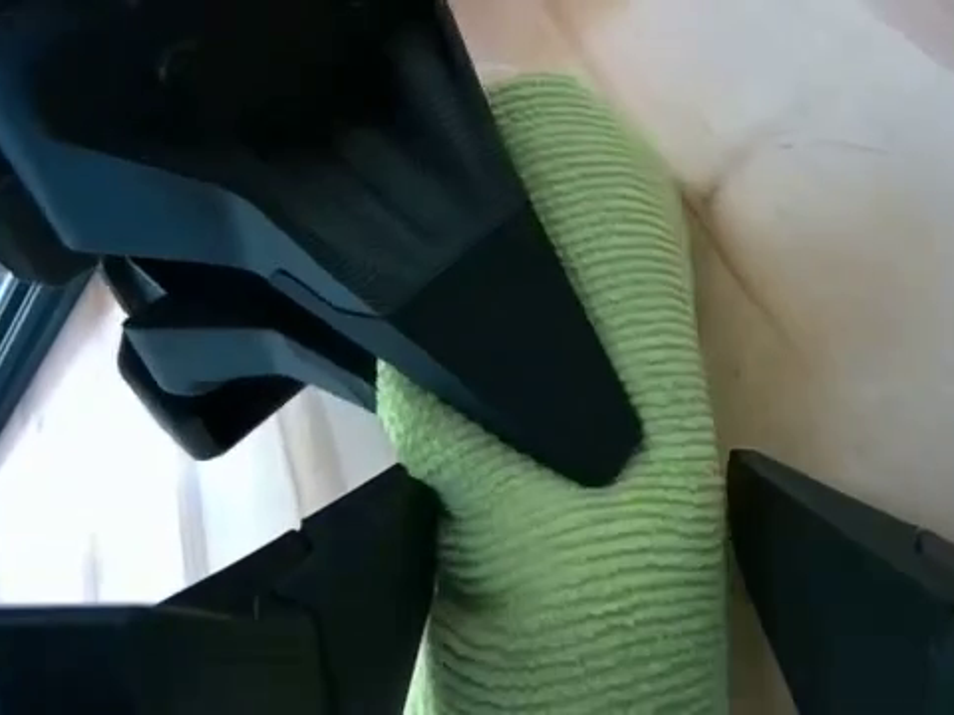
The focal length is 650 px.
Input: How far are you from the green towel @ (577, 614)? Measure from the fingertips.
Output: 3 centimeters
